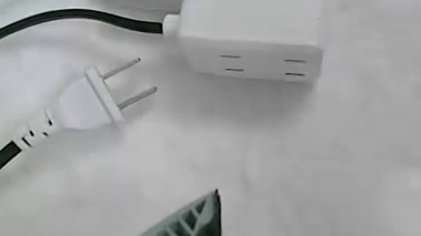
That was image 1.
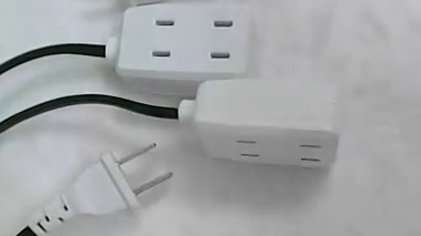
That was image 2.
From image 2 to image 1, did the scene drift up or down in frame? Up
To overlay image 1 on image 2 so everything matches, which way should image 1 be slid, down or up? Down
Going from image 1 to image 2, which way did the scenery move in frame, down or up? Down
